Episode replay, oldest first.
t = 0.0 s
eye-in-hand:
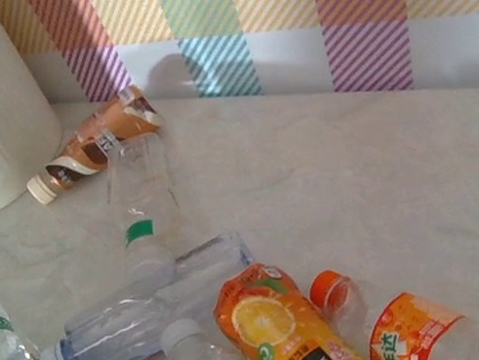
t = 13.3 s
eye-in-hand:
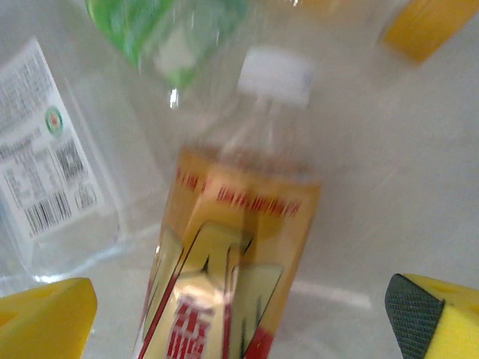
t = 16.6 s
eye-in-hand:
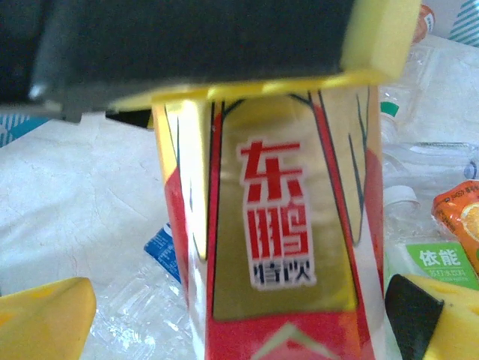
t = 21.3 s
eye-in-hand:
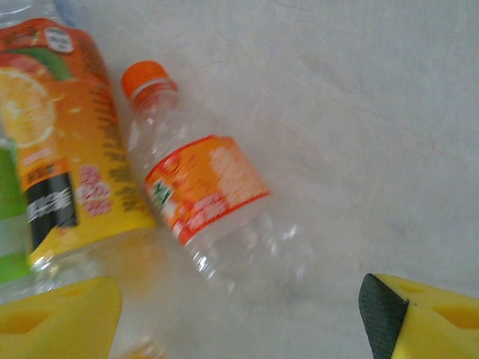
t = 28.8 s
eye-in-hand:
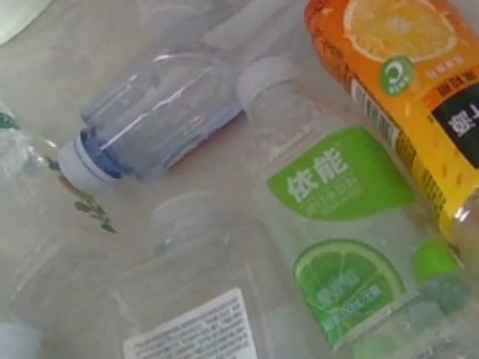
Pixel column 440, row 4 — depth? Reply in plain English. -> From the viewpoint of this photo, pixel column 440, row 4 is 28.4 cm away.
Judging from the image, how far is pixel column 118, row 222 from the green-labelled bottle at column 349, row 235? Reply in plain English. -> The direct distance between pixel column 118, row 222 and the green-labelled bottle at column 349, row 235 works out to 17.4 cm.
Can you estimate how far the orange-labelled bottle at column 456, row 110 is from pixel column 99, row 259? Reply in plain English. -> Going straight from pixel column 99, row 259 to the orange-labelled bottle at column 456, row 110 covers 20.2 cm.
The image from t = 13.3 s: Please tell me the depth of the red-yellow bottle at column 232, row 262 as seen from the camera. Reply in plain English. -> Looking through the camera, the red-yellow bottle at column 232, row 262 is about 10.7 cm away.
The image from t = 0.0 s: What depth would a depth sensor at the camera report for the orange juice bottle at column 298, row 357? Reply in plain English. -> The camera's distance to the orange juice bottle at column 298, row 357 comes out to 32.6 cm.
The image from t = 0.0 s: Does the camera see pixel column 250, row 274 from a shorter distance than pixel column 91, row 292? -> yes
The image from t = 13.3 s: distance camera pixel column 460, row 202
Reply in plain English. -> The range from the camera to pixel column 460, row 202 is 13.7 cm.
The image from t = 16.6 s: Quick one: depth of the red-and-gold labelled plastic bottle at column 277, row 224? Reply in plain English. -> The red-and-gold labelled plastic bottle at column 277, row 224 is at a depth of 6.9 cm.
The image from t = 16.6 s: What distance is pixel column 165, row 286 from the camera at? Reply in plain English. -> The camera sees pixel column 165, row 286 at a depth of 30.1 cm.
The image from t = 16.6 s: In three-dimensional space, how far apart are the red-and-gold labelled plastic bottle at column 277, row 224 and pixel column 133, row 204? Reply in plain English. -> The actual distance between the red-and-gold labelled plastic bottle at column 277, row 224 and pixel column 133, row 204 is close to 33.6 cm.
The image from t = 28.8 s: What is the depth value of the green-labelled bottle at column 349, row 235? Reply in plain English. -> The camera sees the green-labelled bottle at column 349, row 235 at a depth of 26.7 cm.
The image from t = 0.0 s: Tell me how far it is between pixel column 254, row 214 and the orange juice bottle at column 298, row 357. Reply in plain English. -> From pixel column 254, row 214 to the orange juice bottle at column 298, row 357 it is 19.4 cm.
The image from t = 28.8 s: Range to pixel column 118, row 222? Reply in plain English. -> The estimated depth of pixel column 118, row 222 from the camera is 40.3 cm.
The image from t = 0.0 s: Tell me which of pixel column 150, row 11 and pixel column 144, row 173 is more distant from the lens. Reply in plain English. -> From the camera's viewpoint, the farther of pixel column 150, row 11 and pixel column 144, row 173 is pixel column 150, row 11.
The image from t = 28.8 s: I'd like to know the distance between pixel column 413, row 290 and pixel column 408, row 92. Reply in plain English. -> Straight-line distance, pixel column 413, row 290 to pixel column 408, row 92: 7.5 cm.
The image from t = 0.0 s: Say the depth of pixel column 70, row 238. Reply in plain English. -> Measured from the camera, pixel column 70, row 238 is 55.8 cm away.
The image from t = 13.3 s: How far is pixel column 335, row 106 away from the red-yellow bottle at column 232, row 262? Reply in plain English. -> A straight line from pixel column 335, row 106 to the red-yellow bottle at column 232, row 262 would be 9.4 cm long.
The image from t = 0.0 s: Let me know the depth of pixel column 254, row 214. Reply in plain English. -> The camera is separated from pixel column 254, row 214 by 50.1 cm.
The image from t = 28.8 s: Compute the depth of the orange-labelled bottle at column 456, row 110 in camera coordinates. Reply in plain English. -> The camera is separated from the orange-labelled bottle at column 456, row 110 by 25.5 cm.
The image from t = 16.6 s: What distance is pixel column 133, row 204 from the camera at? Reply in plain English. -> From where the picture was taken, pixel column 133, row 204 is about 37.3 cm away.
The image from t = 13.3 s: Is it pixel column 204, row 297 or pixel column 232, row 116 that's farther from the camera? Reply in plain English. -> From the camera's viewpoint, the farther of pixel column 204, row 297 and pixel column 232, row 116 is pixel column 232, row 116.
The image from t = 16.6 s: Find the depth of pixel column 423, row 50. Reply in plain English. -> Pixel column 423, row 50 appears at a camera distance of 45.3 cm.
